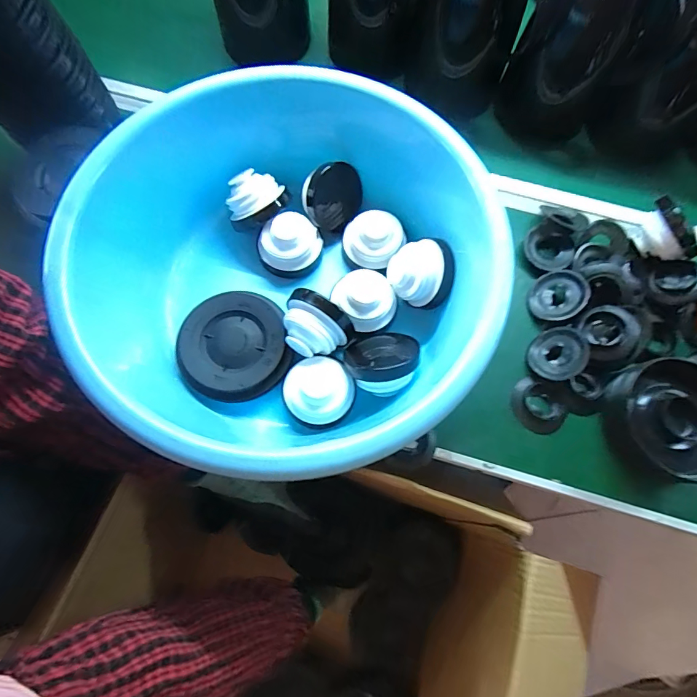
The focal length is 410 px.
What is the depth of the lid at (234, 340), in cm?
43.9
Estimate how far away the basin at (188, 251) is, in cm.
40.6
